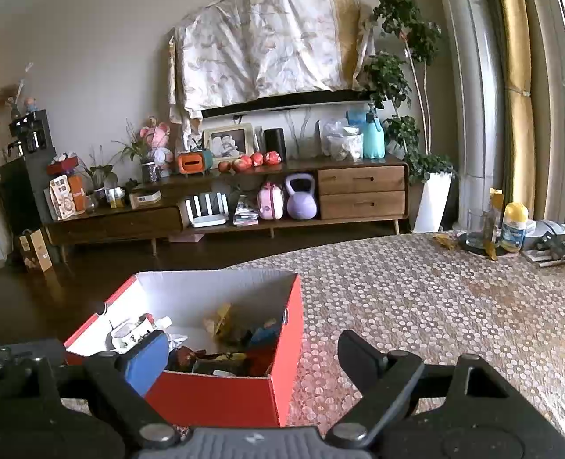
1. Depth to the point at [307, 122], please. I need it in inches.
80.1 in
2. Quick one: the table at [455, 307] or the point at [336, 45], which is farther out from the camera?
The point at [336, 45]
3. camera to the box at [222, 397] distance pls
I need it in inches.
11.4 in
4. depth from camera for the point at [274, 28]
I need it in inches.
65.8 in
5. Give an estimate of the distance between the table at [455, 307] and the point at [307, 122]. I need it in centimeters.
174.2 cm
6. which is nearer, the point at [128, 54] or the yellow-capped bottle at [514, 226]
The yellow-capped bottle at [514, 226]
